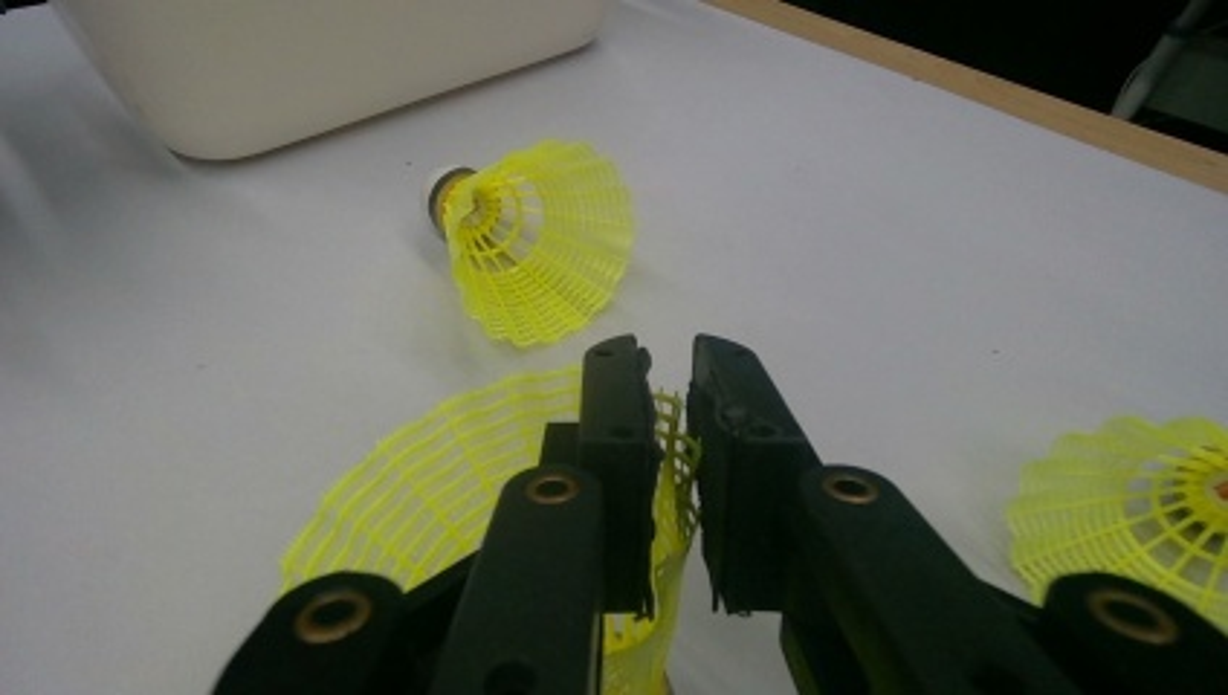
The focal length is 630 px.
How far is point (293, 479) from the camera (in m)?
0.172
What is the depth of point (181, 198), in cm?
25.4
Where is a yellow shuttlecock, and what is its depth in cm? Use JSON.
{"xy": [531, 215], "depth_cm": 23.5}
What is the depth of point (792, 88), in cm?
34.4
